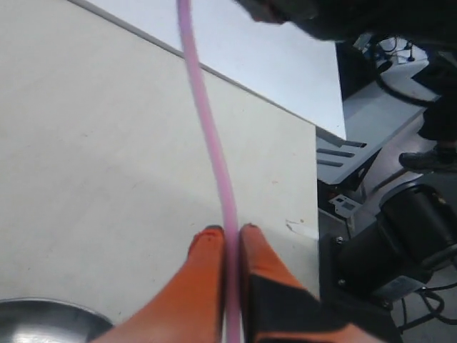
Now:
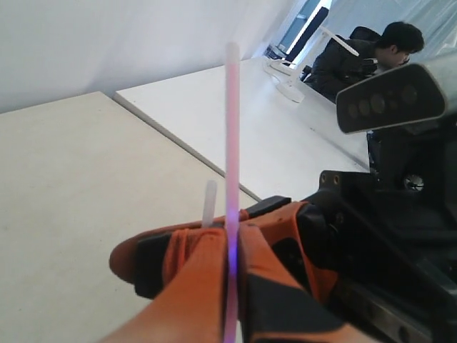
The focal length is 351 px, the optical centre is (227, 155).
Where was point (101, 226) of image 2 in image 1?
[51, 124]
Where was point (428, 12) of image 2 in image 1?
out of view
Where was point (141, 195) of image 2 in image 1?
[88, 87]
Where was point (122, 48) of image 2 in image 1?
out of view
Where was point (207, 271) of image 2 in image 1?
on the gripper
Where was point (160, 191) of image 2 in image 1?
[109, 81]
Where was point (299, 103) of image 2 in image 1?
out of view
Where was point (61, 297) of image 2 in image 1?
[26, 195]
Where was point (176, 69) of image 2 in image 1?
out of view
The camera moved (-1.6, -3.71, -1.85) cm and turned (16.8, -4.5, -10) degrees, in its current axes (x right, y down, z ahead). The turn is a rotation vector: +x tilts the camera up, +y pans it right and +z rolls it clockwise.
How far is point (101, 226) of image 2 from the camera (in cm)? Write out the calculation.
Same point in image 1: (51, 124)
Lens distortion: small
Without the rotation = (51, 124) rotated by (-16.8, 4.5, 10) degrees = (82, 200)
Shift in y = 200 - 226 = -26 px
Pixels from centre = 200 - 155 = 45 px
Depth = (focal length × move down - pixels from centre × move ahead) / shift = (351 × (-3.71) - 45 × (-1.85)) / (-26) = (-1302.21 - (-83.25)) / (-26) = -1218.96 / (-26) = 46.9 cm
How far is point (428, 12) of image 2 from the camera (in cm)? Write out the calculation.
Same point in image 1: out of view, so can't triangulate
Depth by eye ≈ 202.0 cm
